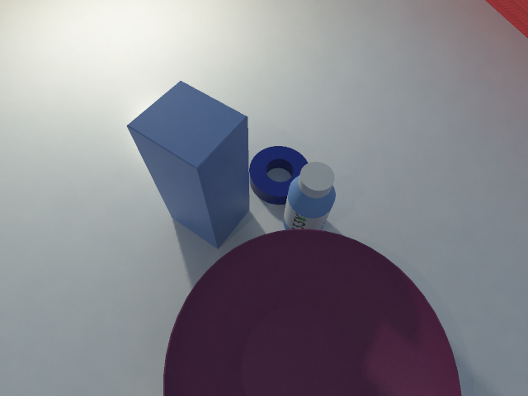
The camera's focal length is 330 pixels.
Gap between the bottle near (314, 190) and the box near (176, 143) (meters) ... 0.04 metres
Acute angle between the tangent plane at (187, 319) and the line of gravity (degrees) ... 31°
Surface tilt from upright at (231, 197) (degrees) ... 0°
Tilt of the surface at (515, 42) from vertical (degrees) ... 90°
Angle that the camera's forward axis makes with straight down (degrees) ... 29°
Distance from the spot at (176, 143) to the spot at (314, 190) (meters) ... 0.12 metres
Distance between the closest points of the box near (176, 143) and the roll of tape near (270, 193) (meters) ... 0.02 metres
